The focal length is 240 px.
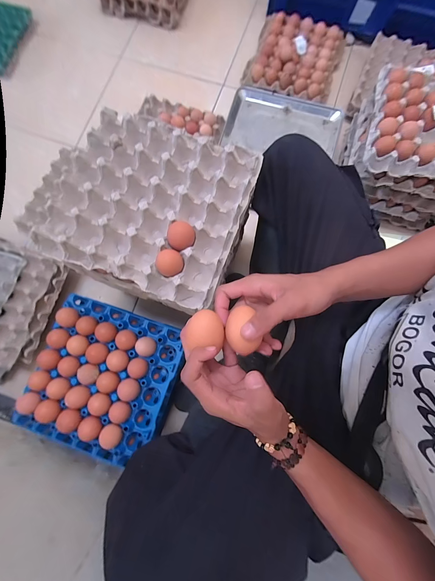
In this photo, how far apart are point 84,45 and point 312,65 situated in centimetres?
88.0

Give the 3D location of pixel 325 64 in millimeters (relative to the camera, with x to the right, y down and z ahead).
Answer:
(361, -756, 812)

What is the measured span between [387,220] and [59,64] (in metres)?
1.349

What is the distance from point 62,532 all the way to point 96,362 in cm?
25.5

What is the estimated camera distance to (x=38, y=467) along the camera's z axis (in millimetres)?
479

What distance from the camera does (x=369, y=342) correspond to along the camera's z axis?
1.125ft

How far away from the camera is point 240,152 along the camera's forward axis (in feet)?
1.455

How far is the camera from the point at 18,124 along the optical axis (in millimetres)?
835

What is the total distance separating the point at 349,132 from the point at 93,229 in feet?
2.642

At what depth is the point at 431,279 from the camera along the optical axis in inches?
11.12

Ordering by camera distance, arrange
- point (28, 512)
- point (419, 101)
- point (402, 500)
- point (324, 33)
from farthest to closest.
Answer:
1. point (324, 33)
2. point (419, 101)
3. point (28, 512)
4. point (402, 500)

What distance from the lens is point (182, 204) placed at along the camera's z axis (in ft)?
1.345

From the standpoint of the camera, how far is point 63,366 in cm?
50.0

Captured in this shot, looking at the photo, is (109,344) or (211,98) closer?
(109,344)

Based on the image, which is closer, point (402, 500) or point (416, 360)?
point (416, 360)

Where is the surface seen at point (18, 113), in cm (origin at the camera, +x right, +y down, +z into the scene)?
(-69.0, -61.1, 84.1)

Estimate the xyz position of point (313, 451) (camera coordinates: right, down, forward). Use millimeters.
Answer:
(107, 179, 271)

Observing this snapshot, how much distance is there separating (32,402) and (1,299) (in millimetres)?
301

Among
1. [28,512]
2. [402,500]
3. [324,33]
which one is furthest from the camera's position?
[324,33]

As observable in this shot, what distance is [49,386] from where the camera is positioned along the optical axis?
48.6 cm

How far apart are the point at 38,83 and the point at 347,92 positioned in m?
1.165

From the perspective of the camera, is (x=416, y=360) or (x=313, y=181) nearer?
(x=416, y=360)

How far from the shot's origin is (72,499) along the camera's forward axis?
43.0 cm
